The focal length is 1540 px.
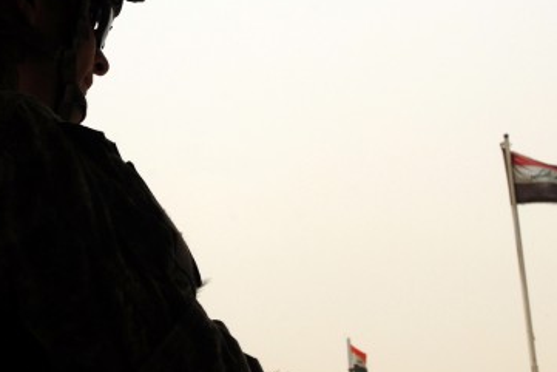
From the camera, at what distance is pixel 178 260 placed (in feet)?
4.08

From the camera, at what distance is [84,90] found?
141 cm

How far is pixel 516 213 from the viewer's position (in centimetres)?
2386

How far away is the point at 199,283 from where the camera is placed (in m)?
1.30

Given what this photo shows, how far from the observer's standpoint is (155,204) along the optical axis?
4.13 ft

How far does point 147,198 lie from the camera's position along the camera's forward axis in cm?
126

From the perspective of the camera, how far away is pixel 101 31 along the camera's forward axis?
1.43 m

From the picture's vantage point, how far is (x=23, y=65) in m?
1.37
